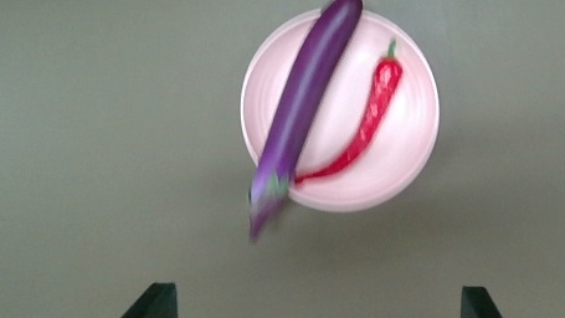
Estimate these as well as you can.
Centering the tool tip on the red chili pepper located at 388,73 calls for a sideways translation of 1.8 inches right.
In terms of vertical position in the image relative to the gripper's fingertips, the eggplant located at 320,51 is further up.
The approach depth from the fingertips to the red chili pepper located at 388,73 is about 12.6 inches.
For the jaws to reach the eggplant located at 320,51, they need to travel 0.7 inches left, 3.7 inches up and 11.6 inches forward.
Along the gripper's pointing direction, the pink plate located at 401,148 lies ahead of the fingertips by 13.0 inches.
